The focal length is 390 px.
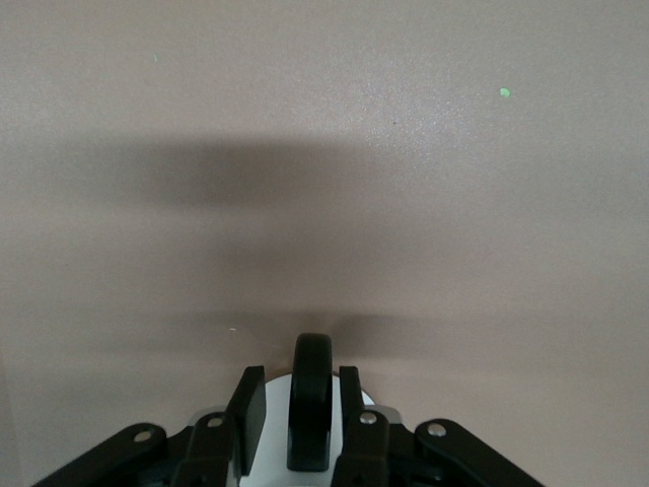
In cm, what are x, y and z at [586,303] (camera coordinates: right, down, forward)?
(14.1, 3.2, 21.1)

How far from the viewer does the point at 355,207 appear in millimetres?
199

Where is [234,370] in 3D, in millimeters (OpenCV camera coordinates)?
(-52, 71, 221)

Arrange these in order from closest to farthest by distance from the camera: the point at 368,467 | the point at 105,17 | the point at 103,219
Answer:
1. the point at 368,467
2. the point at 105,17
3. the point at 103,219

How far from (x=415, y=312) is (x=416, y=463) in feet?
0.371

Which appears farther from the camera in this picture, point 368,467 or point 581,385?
point 581,385

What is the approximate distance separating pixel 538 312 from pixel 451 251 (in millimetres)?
62

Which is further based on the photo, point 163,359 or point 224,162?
point 163,359

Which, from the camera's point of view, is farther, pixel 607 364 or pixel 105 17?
pixel 607 364

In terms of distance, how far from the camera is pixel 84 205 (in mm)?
198

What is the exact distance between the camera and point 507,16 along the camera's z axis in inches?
6.98

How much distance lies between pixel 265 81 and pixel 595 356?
23.1cm

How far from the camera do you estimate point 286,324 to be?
0.703 ft

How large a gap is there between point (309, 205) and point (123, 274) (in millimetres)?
106

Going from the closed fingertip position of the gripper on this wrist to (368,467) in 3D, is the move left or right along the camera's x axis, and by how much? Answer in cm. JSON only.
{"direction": "right", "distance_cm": 2.0}

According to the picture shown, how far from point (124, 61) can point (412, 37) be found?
13.4cm

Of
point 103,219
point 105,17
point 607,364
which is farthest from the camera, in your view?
point 607,364

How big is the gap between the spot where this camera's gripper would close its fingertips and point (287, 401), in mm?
50

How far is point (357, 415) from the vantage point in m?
0.118

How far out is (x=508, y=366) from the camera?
22.0 centimetres

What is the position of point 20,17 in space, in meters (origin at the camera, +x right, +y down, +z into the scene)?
(-0.139, -0.103, 0.177)

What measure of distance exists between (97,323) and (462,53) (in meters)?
0.233

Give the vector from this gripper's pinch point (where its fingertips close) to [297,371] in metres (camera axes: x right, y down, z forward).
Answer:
(-0.002, -0.006, 0.002)

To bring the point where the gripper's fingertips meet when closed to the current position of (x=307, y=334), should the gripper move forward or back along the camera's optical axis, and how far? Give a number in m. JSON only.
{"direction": "forward", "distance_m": 0.021}

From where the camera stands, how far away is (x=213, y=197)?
0.197m

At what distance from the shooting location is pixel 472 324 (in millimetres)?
214

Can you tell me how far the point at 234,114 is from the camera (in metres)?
0.188
